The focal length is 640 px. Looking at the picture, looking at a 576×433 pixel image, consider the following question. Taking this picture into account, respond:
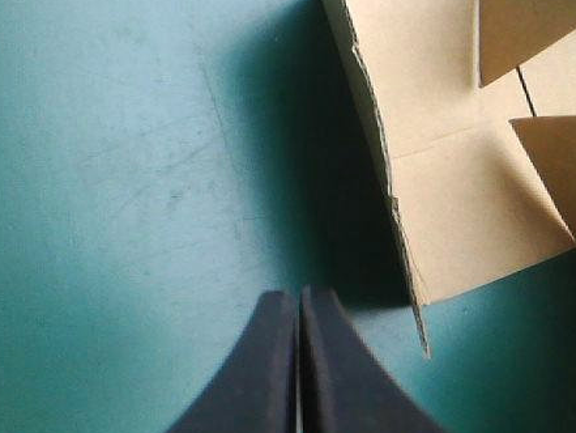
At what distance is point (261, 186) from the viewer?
31.7 cm

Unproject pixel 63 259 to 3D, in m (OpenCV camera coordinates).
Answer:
(-0.098, 0.019, 0.286)

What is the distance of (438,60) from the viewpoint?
1.156ft

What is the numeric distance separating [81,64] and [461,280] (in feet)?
0.72

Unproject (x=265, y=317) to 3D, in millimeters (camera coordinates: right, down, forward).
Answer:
(-4, 16, 105)

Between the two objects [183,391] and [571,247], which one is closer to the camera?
[183,391]

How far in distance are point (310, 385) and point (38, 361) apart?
0.22 meters

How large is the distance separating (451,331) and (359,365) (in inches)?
10.32

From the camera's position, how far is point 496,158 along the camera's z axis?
35.4 centimetres

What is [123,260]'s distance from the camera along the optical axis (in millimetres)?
294

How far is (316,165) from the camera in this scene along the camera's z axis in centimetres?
32.7

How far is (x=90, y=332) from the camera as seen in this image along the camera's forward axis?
28.7cm

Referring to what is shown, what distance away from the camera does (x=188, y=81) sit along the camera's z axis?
31.3cm

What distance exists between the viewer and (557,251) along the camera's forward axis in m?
0.36

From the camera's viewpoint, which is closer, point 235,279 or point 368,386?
point 368,386

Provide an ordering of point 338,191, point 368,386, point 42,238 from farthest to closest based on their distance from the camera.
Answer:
point 338,191 > point 42,238 > point 368,386

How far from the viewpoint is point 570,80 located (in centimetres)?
37.2

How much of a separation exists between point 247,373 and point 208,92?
24.3cm

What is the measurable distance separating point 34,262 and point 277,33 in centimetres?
16.1

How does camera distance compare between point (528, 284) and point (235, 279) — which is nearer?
point (235, 279)

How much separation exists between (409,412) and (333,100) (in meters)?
0.27

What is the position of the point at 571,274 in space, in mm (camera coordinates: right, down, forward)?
(157, 32, 364)

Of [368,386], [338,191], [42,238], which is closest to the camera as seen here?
[368,386]
